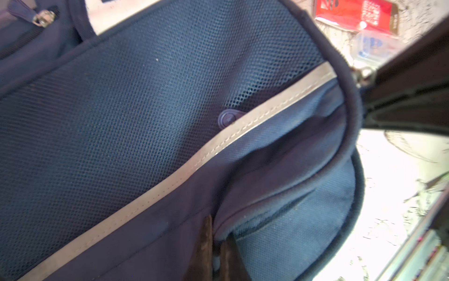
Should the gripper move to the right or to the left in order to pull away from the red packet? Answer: left
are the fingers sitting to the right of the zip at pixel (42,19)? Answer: yes
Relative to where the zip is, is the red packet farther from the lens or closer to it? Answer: farther
